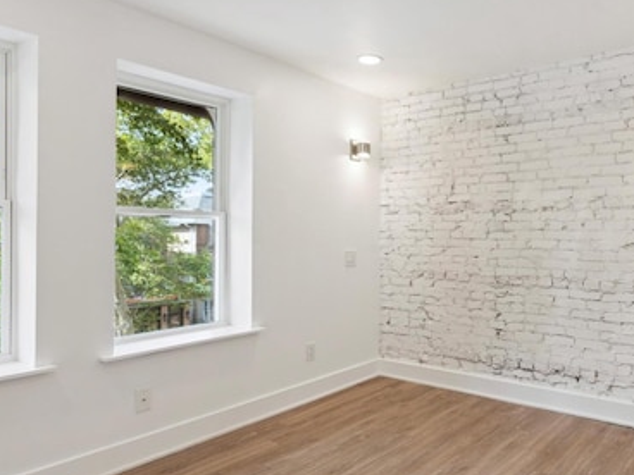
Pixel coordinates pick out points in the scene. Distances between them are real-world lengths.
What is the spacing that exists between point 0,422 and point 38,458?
27cm

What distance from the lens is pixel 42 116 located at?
2750 millimetres

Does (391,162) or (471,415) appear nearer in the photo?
(471,415)

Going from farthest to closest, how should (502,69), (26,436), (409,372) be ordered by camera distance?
(409,372) > (502,69) > (26,436)

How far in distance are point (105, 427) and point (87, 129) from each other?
5.21ft

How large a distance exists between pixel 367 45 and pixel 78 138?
5.99 ft

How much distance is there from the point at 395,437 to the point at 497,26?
2651mm

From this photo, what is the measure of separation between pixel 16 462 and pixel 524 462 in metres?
2.58

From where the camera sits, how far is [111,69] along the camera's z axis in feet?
9.79

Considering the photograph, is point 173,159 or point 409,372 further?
point 409,372

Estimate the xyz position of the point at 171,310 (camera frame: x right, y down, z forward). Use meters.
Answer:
(-0.92, 0.47, 3.52)

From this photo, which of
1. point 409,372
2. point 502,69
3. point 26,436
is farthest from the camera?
point 409,372

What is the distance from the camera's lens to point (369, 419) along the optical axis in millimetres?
3563

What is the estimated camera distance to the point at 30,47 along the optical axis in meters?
2.77

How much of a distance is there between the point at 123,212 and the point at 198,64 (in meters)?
1.02

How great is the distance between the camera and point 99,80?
2936 millimetres

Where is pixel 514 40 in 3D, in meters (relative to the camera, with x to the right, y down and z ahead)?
(1.30, -1.30, 3.19)

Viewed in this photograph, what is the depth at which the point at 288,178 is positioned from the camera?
3.92 m

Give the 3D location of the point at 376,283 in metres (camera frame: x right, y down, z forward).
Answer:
(0.57, 0.42, 4.71)

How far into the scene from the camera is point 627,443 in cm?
291

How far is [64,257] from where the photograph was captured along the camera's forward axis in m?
2.83

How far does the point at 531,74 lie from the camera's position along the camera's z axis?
12.1 ft

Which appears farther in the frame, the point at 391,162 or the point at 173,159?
the point at 391,162
